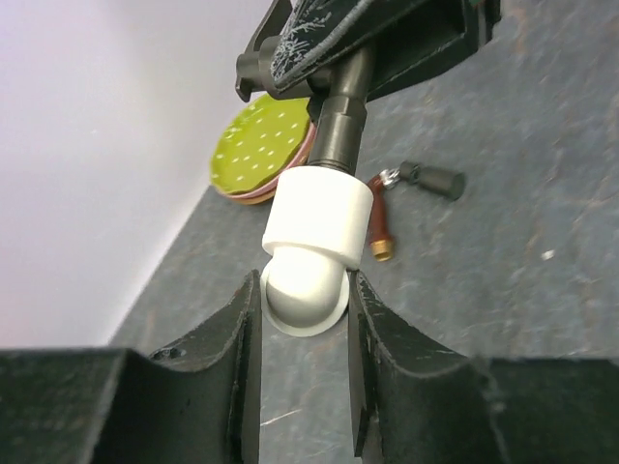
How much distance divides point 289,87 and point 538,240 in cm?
26.8

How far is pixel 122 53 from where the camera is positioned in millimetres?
574

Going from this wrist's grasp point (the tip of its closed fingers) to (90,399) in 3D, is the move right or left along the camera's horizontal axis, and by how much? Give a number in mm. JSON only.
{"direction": "left", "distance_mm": 17}

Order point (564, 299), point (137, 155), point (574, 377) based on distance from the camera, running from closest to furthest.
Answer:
point (574, 377)
point (564, 299)
point (137, 155)

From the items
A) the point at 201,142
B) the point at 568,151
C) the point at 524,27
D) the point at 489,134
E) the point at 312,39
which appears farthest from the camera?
the point at 201,142

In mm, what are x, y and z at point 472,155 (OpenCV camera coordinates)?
(166, -83, 399)

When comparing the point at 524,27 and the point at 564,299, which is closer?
the point at 564,299

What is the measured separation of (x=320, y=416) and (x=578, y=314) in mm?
242

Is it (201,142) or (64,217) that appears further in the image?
(201,142)

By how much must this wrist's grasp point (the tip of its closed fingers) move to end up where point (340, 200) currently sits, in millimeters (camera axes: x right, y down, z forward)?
(11, -30, -17)

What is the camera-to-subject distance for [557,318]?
0.290 m

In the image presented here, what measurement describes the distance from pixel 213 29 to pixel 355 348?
683 millimetres

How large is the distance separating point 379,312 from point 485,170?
1.075ft

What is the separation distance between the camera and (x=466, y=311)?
33.2 centimetres

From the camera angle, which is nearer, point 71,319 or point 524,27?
point 524,27

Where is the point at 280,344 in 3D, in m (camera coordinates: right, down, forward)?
(-0.040, 0.128, 0.435)

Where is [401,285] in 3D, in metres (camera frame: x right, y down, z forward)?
(0.087, 0.052, 0.379)

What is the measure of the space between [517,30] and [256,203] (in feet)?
1.272

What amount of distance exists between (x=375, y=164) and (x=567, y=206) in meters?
0.216

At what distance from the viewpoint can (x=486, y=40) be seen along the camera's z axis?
18.4cm

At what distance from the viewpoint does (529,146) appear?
1.200ft

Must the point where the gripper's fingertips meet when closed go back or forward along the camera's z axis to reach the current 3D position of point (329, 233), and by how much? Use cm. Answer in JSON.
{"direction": "back", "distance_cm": 2.0}

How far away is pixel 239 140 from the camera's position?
2.054 feet

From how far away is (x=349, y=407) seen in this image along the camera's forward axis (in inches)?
13.96

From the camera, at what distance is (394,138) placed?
476mm

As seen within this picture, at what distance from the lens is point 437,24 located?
0.564 feet

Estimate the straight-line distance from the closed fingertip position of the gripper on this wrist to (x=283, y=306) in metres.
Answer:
0.021
